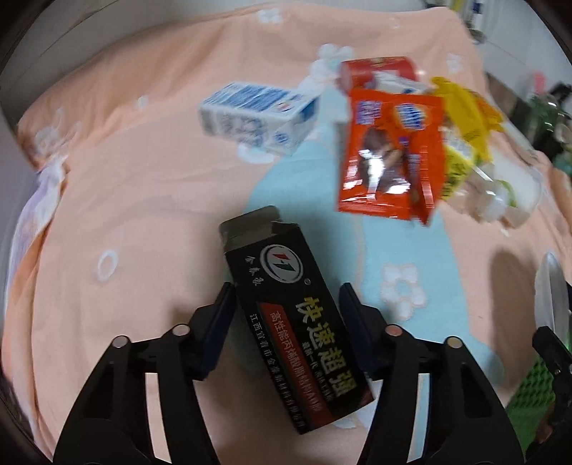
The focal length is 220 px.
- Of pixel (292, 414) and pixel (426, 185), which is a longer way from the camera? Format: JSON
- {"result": "pixel (426, 185)"}
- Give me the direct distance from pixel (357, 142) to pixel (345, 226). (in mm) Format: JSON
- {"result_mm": 69}
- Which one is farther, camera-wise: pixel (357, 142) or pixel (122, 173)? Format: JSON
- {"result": "pixel (122, 173)"}
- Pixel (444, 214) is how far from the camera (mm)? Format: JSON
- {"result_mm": 167}
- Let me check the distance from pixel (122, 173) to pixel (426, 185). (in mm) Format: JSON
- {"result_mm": 291}
